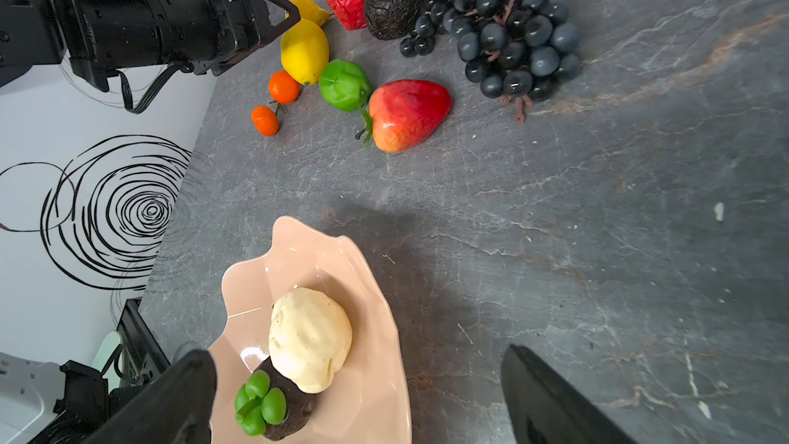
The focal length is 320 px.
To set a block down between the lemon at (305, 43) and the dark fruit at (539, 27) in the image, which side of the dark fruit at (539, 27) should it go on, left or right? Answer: left
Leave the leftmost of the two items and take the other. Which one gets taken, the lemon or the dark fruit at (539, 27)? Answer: the dark fruit
